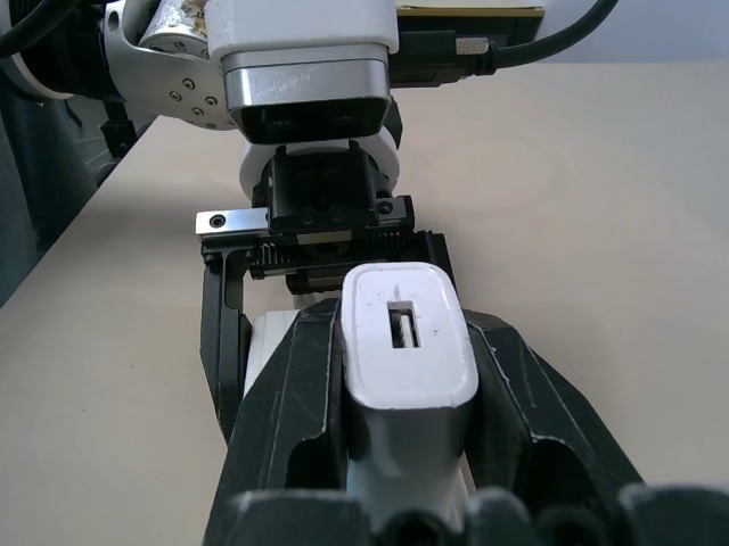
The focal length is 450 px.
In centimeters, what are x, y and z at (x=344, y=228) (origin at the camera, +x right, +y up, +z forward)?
(-0.4, 1.4, 14.5)

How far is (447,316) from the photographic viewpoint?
81 mm

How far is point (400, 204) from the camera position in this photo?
0.16 m

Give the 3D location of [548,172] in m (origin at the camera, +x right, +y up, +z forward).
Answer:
(0.145, 0.075, 0.340)

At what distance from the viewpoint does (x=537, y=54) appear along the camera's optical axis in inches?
5.06

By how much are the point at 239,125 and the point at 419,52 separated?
0.172 ft

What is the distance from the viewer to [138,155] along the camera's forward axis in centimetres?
35.8

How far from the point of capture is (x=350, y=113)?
115mm

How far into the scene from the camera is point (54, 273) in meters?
0.24

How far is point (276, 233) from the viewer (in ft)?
0.48

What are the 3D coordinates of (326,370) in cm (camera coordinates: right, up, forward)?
(-0.5, -1.5, 6.8)

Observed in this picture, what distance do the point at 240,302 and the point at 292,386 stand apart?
91 mm

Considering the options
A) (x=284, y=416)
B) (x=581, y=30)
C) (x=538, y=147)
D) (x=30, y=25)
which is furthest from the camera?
(x=538, y=147)

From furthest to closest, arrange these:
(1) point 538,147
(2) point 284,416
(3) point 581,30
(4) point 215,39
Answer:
(1) point 538,147, (3) point 581,30, (4) point 215,39, (2) point 284,416

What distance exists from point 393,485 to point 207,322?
0.08 meters

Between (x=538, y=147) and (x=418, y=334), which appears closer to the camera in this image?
(x=418, y=334)

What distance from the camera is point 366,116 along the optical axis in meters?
0.12

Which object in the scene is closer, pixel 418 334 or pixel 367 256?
pixel 418 334

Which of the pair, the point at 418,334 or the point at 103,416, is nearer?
the point at 418,334

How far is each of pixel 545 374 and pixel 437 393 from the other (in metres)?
0.02

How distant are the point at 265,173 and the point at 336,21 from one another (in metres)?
0.07

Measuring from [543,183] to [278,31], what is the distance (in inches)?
10.70

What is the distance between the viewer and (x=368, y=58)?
0.344 ft
